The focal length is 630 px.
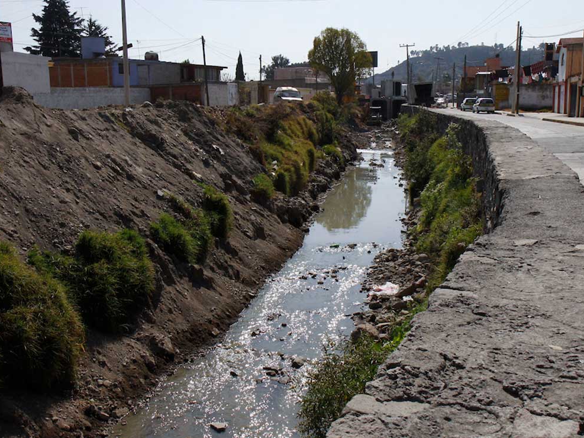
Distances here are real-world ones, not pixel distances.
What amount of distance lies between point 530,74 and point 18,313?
255 feet

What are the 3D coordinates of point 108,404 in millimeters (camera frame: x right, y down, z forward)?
(-2221, 2246, 7574)

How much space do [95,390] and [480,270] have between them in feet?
16.7

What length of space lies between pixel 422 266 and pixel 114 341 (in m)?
6.19

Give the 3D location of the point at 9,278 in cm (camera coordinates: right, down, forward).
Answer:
(-332, 70, 733)

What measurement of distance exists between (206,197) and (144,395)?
709 centimetres

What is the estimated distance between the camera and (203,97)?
1729 inches

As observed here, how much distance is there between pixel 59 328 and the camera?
730 cm

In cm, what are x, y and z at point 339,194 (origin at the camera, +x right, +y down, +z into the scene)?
(192, -98, 2519)

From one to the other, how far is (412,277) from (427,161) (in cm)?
1120

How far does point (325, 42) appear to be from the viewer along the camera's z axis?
68310mm

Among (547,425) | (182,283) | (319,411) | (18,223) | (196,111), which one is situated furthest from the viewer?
(196,111)

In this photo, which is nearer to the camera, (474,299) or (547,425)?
(547,425)

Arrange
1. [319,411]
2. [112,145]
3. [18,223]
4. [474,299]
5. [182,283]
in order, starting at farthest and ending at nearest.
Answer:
[112,145] → [182,283] → [18,223] → [319,411] → [474,299]

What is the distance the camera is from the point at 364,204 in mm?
22963

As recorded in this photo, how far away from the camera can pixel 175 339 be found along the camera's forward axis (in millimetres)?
9514

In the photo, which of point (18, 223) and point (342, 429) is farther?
point (18, 223)

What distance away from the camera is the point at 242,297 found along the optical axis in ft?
39.4

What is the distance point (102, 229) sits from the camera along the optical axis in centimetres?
1049

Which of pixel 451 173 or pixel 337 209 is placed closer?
pixel 451 173

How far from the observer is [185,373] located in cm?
883

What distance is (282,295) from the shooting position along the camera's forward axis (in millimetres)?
12288

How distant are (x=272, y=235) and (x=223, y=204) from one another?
6.53ft
